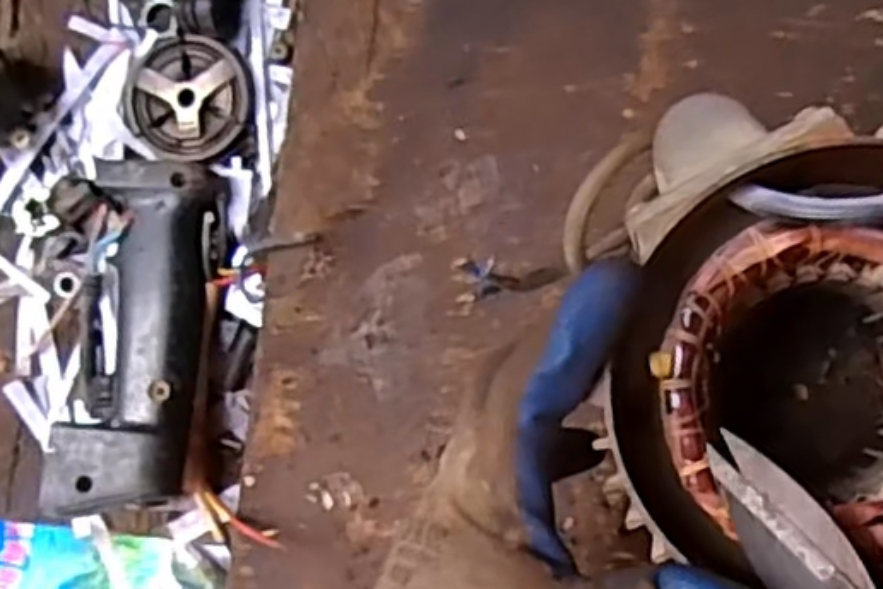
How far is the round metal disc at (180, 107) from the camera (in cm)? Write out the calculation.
Opposite edges: (122, 101), (253, 101)
Real size ≈ 6.8 cm
Size in the image = 253 − 122 = 131 px
Focal length ≈ 1010 px
Depth = focal length × real size / size in the image = 1010 × 6.8 / 131 = 52.4 cm
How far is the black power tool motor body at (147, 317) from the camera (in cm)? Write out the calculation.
Opposite edges: (163, 162), (107, 513)
Real size ≈ 17.8 cm
Size in the image = √((163 − 107)² + (513 − 162)²) = 355 px
Depth = focal length × real size / size in the image = 1010 × 17.8 / 355 = 50.6 cm
